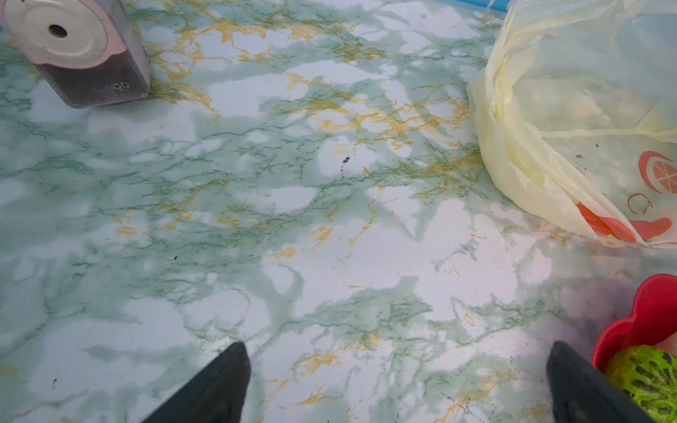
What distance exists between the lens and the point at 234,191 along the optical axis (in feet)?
0.94

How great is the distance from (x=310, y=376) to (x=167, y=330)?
10.7 cm

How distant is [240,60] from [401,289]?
271 mm

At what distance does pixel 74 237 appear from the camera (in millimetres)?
271

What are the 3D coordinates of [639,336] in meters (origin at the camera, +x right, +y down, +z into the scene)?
(0.266, 0.106, 0.236)

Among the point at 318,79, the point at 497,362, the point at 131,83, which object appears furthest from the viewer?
the point at 318,79

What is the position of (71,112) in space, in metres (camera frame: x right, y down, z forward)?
(-0.224, -0.081, 0.303)

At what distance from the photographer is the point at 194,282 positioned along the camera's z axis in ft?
0.86

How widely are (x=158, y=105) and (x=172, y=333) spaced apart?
7.40 inches

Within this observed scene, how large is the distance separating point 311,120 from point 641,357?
0.34 m

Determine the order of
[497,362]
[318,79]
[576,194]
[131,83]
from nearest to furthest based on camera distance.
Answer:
[576,194] → [497,362] → [131,83] → [318,79]

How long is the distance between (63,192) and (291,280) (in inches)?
7.35

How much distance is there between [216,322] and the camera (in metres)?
0.26

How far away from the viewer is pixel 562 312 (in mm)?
266

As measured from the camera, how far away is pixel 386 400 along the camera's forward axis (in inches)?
9.51

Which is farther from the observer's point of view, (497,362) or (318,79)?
(318,79)

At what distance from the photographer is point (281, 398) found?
241 mm

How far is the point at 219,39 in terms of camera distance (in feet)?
1.11

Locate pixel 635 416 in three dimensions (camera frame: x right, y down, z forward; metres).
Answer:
(0.060, 0.039, 0.055)

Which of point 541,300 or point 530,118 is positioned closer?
point 541,300

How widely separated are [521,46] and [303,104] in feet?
0.73

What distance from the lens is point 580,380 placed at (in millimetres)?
69
